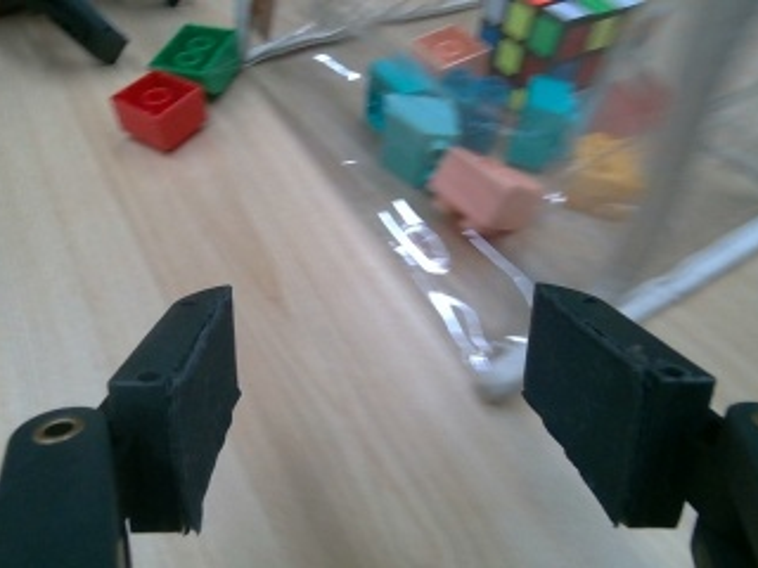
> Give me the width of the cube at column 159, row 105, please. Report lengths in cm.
4.0
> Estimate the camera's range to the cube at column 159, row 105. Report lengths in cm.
24.6
